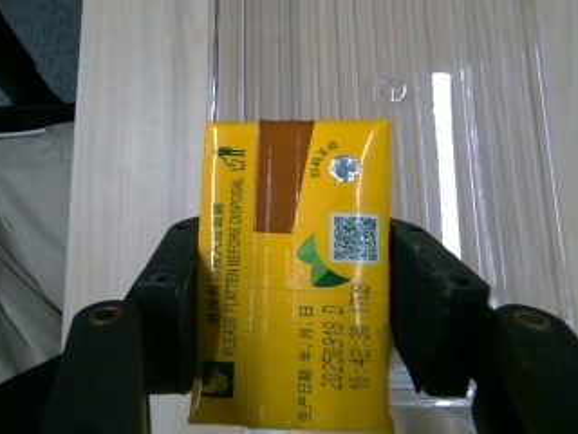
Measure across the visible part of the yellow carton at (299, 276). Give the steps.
Physical span ≈ 3.3 cm
Edges: (199, 276), (389, 276)
Span in the image = 389 − 199 = 190 px
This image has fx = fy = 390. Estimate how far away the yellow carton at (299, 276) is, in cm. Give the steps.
Depth = focal length × physical span ÷ span in the image = 390 × 3.3 ÷ 190 = 6.8 cm
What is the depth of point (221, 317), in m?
0.069
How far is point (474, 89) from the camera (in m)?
0.201
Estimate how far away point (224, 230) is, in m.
0.069
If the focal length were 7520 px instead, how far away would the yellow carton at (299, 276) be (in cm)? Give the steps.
Depth = focal length × physical span ÷ span in the image = 7520 × 3.3 ÷ 190 = 130.6 cm
